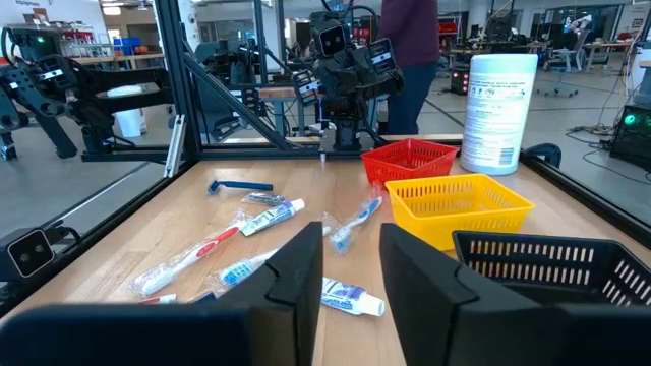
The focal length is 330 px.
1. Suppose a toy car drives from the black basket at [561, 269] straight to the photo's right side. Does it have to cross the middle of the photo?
no
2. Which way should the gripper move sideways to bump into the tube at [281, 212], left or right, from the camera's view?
left
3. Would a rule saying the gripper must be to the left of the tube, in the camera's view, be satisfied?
no
